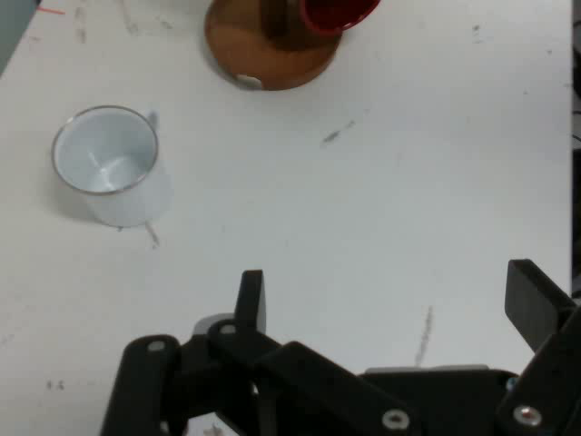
Camera-to-surface at column 373, row 334 range? (Unit: metres) Roughly is fine. Just the number.

0.47

what depth is the surface at column 334, row 18 at
(Unit: metres) Roughly is fine. Just the number.

0.55

How far does the camera sit from the surface at column 280, row 257? (Unit: metres) Roughly is fine. Just the number.

0.49

I'd like the distance from the camera to the surface at column 298, row 92. (Unit: metres) Roughly is fine. Just the number.

0.57

How far into the scene is the surface at column 359, row 71, counting from the camera? (Unit: metres) Roughly is fine. Just the number.

0.58

Please determine how far apart the surface at column 23, row 150 and the surface at column 298, row 92 are. (Unit: metres) Roughly is fine. Just the number.

0.27

Please verify whether the lens is less than 0.9 m from the surface at column 23, row 150. True or false?

True.

depth from camera for the surface at column 391, row 101
(Unit: metres) Roughly is fine. Just the number.

0.57

